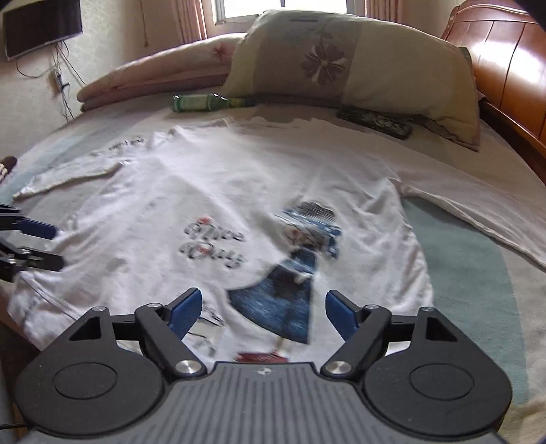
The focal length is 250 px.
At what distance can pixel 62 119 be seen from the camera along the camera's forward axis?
1380 millimetres

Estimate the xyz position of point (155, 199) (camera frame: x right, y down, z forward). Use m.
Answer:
(-0.143, -0.046, 0.311)

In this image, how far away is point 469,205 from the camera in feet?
0.828

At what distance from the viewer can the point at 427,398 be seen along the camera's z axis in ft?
0.130

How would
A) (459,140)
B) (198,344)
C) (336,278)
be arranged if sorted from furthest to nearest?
(459,140), (336,278), (198,344)

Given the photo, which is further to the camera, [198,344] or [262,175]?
[262,175]

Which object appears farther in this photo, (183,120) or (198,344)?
(183,120)

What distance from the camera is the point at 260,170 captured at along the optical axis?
33.8 cm

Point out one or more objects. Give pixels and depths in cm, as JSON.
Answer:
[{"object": "rolled pink quilt", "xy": [154, 74], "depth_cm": 86.6}, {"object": "green bottle", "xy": [204, 102], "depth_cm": 59.6}, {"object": "floral pillow", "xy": [341, 64], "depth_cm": 46.5}, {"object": "white long-sleeved shirt", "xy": [239, 190], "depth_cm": 30.6}, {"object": "dark remote", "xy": [375, 121], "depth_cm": 46.1}]

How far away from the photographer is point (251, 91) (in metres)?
0.595

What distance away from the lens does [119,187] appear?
35.5 cm

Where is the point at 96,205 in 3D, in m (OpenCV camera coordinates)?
(-0.254, -0.045, 0.324)

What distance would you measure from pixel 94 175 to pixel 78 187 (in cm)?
4.1

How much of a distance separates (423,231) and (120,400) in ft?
0.915

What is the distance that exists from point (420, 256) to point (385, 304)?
0.064 m

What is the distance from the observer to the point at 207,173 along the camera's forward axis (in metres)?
0.345

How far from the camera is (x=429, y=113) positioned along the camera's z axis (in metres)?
0.431

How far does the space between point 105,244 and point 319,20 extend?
684 millimetres
